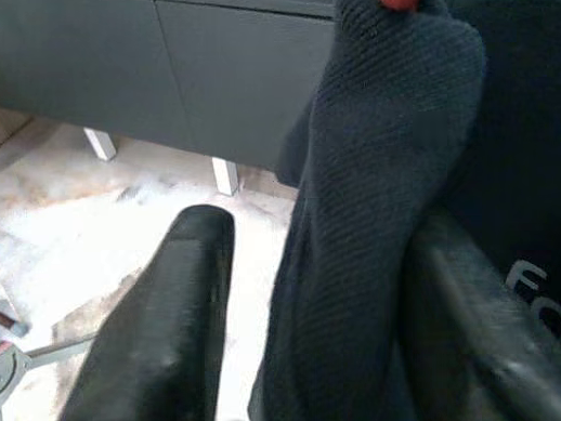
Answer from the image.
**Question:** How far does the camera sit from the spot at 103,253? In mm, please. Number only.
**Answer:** 974

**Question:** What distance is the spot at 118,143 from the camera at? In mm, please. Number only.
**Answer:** 1218

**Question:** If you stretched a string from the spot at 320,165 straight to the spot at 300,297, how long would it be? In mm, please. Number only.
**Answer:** 23

